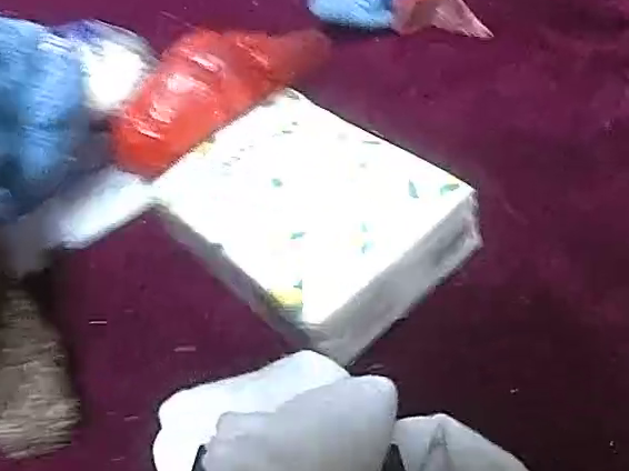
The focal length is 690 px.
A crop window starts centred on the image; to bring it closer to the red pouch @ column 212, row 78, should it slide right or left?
left
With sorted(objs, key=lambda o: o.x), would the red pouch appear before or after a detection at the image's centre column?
before
